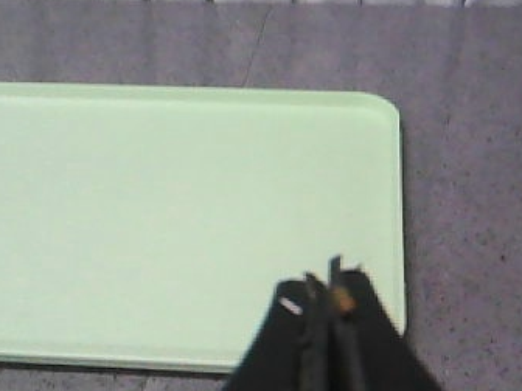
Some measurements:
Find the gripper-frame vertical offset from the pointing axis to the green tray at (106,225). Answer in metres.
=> 0.153 m down.
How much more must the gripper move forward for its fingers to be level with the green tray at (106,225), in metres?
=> Around 0.324 m.
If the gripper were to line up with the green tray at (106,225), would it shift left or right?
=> Left.
